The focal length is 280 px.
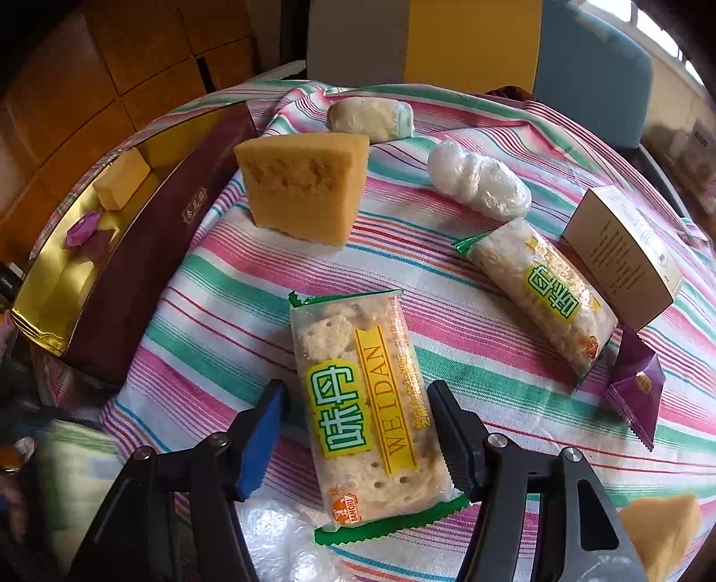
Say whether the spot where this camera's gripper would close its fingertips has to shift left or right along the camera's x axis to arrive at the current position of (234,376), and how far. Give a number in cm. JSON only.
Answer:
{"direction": "left", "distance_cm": 6.0}

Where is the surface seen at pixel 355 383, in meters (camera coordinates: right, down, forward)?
(0.000, 0.026, 0.098)

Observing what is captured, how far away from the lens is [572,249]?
0.154 m

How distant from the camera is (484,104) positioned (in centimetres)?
20.9

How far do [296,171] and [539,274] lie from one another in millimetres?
136

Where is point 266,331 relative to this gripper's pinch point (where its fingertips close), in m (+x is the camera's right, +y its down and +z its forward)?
(-0.046, -0.027, 0.003)

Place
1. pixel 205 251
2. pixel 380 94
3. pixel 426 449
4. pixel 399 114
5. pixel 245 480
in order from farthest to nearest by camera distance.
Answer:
pixel 380 94
pixel 399 114
pixel 205 251
pixel 426 449
pixel 245 480

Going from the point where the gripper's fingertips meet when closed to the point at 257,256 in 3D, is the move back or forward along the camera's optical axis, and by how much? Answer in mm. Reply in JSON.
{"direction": "forward", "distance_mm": 27}

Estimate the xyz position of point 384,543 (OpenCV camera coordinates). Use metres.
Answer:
(0.012, 0.095, 0.084)

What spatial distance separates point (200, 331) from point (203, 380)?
28 millimetres

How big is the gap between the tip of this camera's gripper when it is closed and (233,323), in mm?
73

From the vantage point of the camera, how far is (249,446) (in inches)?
2.83

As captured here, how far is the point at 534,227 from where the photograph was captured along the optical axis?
165 millimetres

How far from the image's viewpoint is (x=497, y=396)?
113 millimetres

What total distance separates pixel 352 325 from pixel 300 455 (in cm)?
6.0

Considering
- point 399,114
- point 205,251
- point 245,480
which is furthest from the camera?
point 399,114

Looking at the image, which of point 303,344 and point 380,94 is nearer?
point 303,344

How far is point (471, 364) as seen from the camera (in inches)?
4.77

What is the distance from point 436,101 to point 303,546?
385 mm

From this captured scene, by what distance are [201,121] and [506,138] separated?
0.326 meters

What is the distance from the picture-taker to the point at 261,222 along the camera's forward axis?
15.8cm

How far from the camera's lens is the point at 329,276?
147mm

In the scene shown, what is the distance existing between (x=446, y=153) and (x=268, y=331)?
15.1cm

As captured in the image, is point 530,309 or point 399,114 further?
point 399,114

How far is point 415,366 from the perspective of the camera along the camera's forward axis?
10.3 centimetres

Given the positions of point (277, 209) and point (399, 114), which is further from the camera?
point (399, 114)

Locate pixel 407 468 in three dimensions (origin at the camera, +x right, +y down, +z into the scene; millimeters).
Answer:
(18, 55, 85)
